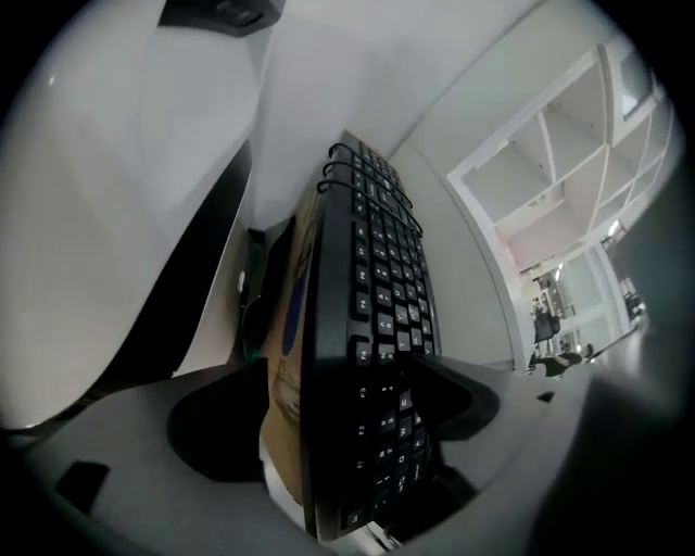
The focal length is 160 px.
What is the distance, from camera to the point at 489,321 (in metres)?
0.18

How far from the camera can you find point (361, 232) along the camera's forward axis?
0.12 m

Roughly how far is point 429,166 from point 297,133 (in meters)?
0.36

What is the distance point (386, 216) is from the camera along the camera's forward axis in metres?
0.15

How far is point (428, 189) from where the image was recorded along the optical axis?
0.30 metres

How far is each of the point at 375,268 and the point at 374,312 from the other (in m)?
0.03

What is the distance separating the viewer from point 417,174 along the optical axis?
32.9cm

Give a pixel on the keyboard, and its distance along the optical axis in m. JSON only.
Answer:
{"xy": [380, 272], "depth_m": 0.123}

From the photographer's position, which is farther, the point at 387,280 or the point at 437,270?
the point at 437,270

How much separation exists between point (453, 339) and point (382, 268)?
7.83 inches

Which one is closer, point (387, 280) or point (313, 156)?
point (387, 280)

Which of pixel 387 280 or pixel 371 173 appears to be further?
pixel 371 173

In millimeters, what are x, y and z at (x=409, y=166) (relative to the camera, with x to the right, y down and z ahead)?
(163, -282, 351)

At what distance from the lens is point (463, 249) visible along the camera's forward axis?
9.05 inches

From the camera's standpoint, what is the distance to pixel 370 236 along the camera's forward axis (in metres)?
0.13

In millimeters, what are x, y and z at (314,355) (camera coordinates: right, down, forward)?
(-16, 41, 82)

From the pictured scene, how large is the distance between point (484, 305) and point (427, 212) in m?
0.21

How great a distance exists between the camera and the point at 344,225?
0.12 m

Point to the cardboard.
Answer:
(286, 314)
